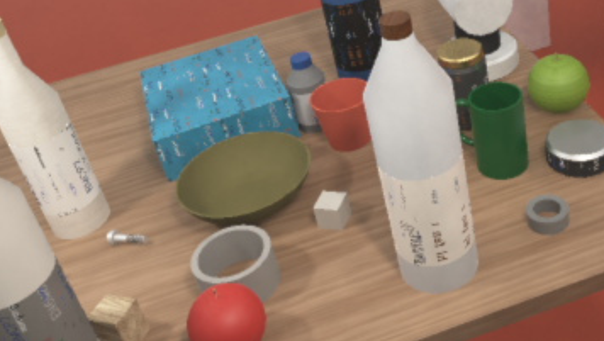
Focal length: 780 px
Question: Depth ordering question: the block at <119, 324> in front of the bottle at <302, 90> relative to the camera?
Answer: Yes.

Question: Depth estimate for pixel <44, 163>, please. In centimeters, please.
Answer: 100.9

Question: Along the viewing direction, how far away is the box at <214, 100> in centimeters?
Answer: 114.3

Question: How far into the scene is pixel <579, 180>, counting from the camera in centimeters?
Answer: 93.0

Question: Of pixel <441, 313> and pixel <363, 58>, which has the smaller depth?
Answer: pixel <441, 313>

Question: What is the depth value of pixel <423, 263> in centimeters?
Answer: 82.4

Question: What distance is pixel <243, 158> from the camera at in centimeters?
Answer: 109.8

